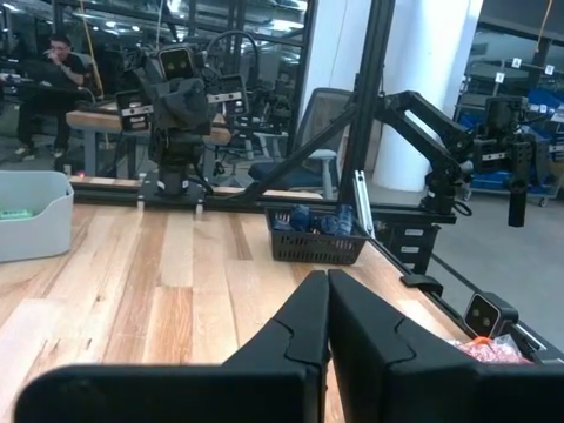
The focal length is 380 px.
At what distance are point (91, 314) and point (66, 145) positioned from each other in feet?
10.99

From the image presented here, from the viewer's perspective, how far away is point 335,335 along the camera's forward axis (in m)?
0.09

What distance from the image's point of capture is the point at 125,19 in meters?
3.67

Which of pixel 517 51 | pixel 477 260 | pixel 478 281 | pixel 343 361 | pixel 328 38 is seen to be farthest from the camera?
pixel 517 51

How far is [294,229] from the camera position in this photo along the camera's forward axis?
22.51 inches

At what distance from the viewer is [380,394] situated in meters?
0.06

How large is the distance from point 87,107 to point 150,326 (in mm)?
1928

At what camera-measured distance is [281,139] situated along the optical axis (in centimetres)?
308.1

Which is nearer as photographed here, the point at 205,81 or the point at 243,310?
the point at 243,310

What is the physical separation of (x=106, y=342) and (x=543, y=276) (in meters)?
3.26

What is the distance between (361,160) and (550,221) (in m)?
4.68

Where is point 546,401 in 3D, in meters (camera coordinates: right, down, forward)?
(0.025, 0.018, 0.035)

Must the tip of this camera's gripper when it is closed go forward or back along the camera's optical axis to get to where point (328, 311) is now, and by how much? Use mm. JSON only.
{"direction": "back", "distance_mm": 28}

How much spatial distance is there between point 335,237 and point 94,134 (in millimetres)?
1732

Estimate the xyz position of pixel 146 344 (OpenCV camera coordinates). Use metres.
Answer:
(-0.130, 0.128, 0.367)

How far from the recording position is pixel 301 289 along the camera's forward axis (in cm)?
9.0

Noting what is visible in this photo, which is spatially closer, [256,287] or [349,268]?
[256,287]

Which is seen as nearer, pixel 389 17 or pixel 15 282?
pixel 15 282

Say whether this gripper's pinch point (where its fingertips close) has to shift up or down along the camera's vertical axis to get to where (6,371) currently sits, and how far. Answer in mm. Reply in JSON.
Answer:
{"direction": "down", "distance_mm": 112}

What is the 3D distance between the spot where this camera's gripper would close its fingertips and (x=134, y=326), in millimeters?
341

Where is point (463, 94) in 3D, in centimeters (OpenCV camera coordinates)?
(193.8, -124.7, 398.7)

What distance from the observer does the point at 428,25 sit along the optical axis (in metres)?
3.57

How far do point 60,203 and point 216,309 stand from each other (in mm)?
246

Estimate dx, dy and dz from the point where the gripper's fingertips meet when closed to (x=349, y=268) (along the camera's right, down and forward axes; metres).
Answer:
(0.092, 0.069, 0.481)

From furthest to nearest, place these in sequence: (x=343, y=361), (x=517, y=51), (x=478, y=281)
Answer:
(x=517, y=51)
(x=478, y=281)
(x=343, y=361)

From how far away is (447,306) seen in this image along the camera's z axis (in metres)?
0.51

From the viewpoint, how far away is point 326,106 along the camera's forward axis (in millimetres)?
2755
